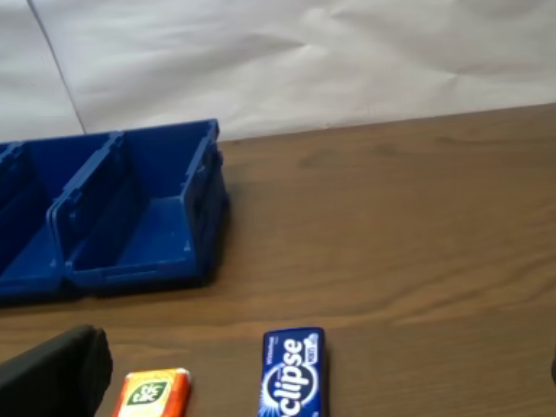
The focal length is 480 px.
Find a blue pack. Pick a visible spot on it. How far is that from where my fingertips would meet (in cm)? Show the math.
Where the fingertips would meet: pixel (340, 327), depth: about 9.9 cm
Blue pack: pixel (294, 367), depth: about 27.2 cm
Ahead = object depth - fingertip depth = 27.2 - 9.9 = 17.3 cm
Right of the fingertips: about -2.6 cm
Down from the fingertips: about 7.6 cm
Total distance = sqrt(ahead^2 + right^2 + down^2) = sqrt(17.3^2 + (-2.6)^2 + 7.6^2) = 19.1 cm
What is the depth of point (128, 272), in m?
0.354
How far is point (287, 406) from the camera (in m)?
0.254
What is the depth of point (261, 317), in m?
0.343
